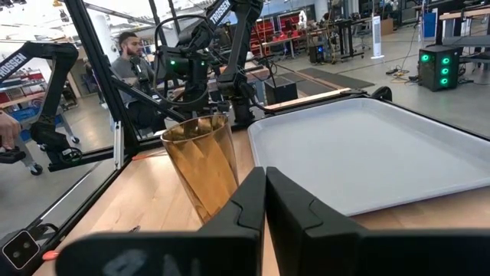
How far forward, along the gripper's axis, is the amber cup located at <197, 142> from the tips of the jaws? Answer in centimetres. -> 16.7
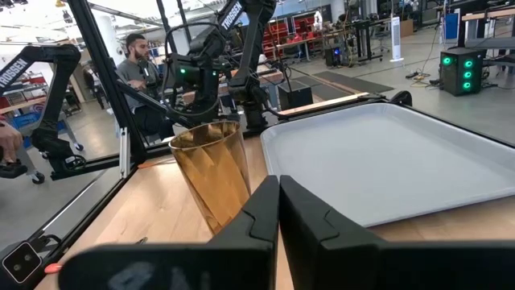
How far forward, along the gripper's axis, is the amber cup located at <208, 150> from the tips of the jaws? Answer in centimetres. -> 16.7
